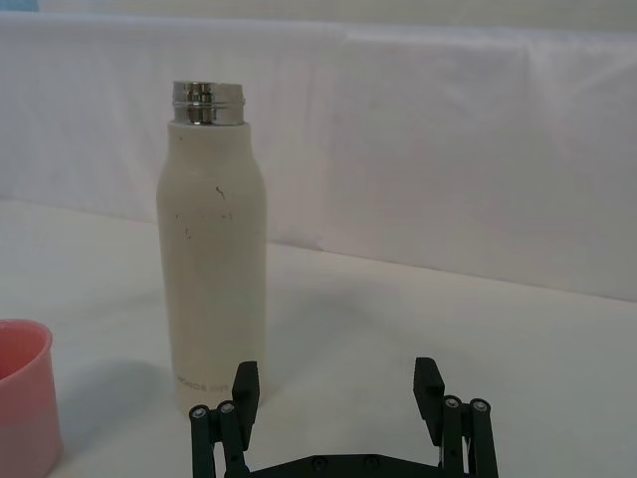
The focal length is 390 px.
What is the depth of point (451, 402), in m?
0.148
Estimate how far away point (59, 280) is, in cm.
48.2
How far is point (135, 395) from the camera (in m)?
0.304
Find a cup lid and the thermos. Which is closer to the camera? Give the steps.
Cup lid: at (21, 393), depth ≈ 19.7 cm
Thermos: at (214, 250), depth ≈ 22.2 cm
Depths: 19.7 < 22.2
Closer to the camera: cup lid
